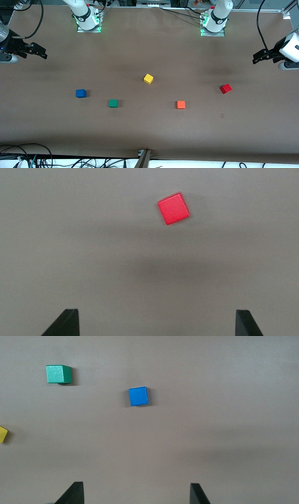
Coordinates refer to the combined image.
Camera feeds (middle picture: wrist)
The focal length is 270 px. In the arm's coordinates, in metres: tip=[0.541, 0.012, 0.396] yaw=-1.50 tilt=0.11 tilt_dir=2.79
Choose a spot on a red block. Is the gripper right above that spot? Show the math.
Red block: at (173, 209)
Where the gripper would land: (178, 212)
Error right in the image ≈ -0.011 m
Error up in the image ≈ 0.005 m
Image right, in the arm's axes = (cos(yaw), sin(yaw)) = (cos(-1.50), sin(-1.50)) = (0.071, -0.997)
Image up, in the arm's axes = (-sin(yaw), cos(yaw)) = (0.997, 0.071)
Move = error right × image right + error up × image up = -0.011 × (0.071, -0.997) + 0.005 × (0.997, 0.071) = (0.004, 0.011) m
New position = tip + move = (0.541, 0.012) + (0.004, 0.011) = (0.545, 0.023) m
Length of the move = √(0.004² + 0.011²) = 0.012 m
Lined up (within 0.02 m)? 0.012 < 0.02, so yes
